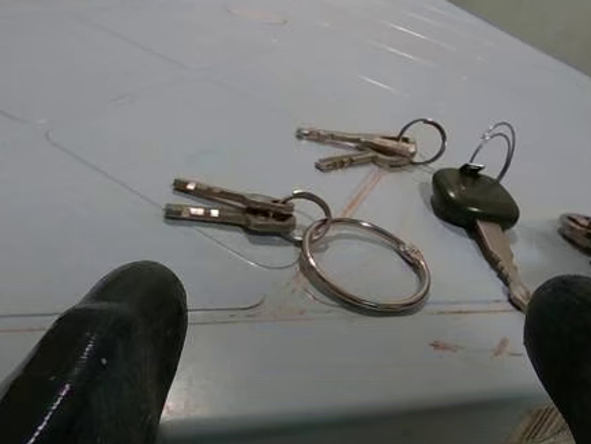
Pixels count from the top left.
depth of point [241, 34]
The camera is 396 mm from point [241, 34].
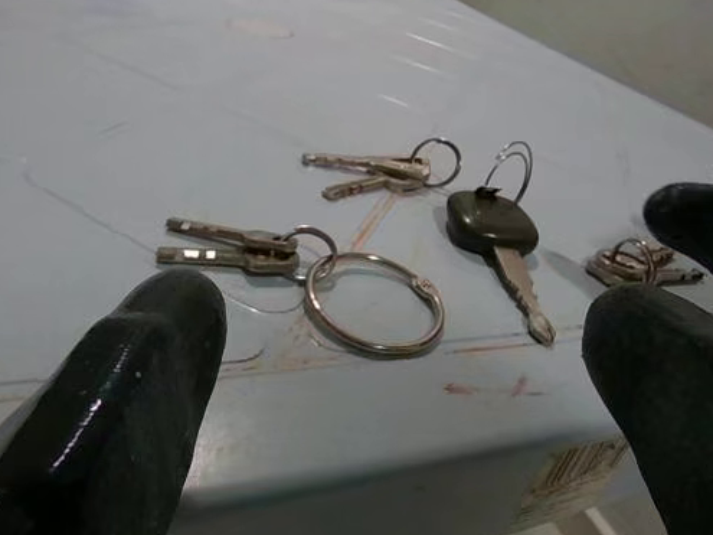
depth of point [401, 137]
The camera is 304 mm from point [401, 137].
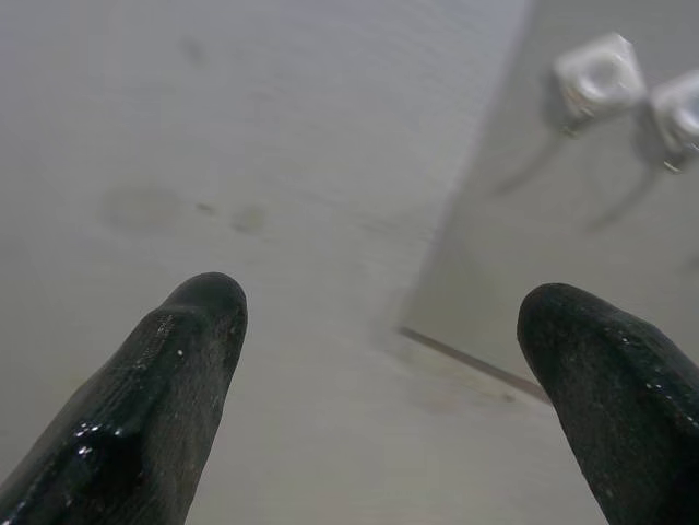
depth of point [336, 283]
The camera is 347 mm from point [336, 283].
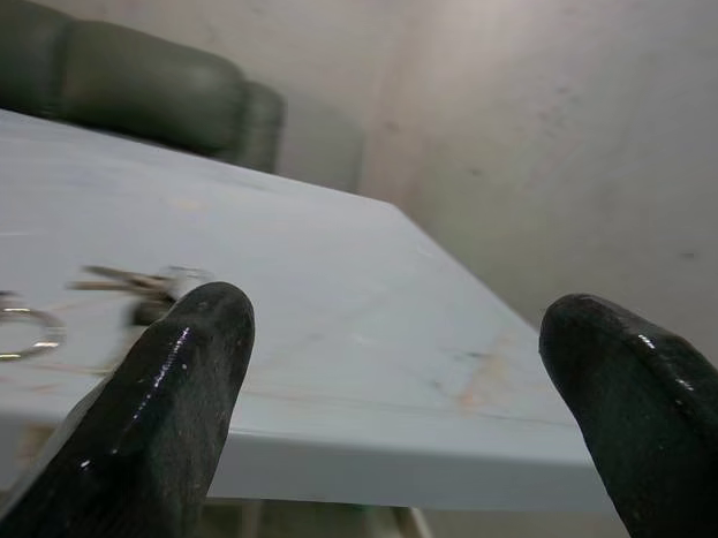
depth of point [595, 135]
The camera is 793 mm from point [595, 135].
